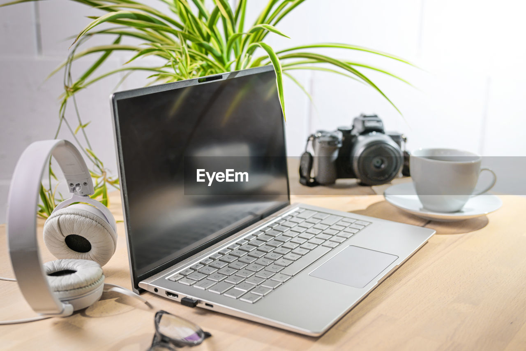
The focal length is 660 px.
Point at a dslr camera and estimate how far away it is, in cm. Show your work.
Pixel: (353, 154)
Edge pixels: (300, 163), (404, 142)
Apparent size = √((404 − 300)² + (163 − 142)²) = 106 px
Actual size ≈ 16.5 cm
Depth = focal length × actual size / apparent size = 660 × 16.5 / 106 = 102.7 cm
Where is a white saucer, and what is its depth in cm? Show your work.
Pixel: (415, 205)
Edge pixels: (385, 198), (498, 208)
Apparent size = √((498 − 385)² + (208 − 198)²) = 113 px
Actual size ≈ 15.4 cm
Depth = focal length × actual size / apparent size = 660 × 15.4 / 113 = 89.9 cm
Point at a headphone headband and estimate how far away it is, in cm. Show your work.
Pixel: (28, 217)
Edge pixels: (29, 304), (50, 141)
Apparent size = √((50 − 29)² + (304 − 141)²) = 164 px
Actual size ≈ 14.2 cm
Depth = focal length × actual size / apparent size = 660 × 14.2 / 164 = 57.1 cm
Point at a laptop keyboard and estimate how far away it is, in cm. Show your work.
Pixel: (269, 255)
Edge pixels: (171, 280), (368, 221)
Apparent size = √((368 − 171)² + (280 − 221)²) = 206 px
Actual size ≈ 22.5 cm
Depth = focal length × actual size / apparent size = 660 × 22.5 / 206 = 72.1 cm
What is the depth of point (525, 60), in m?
1.363
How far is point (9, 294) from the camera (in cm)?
67.2
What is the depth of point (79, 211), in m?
0.671
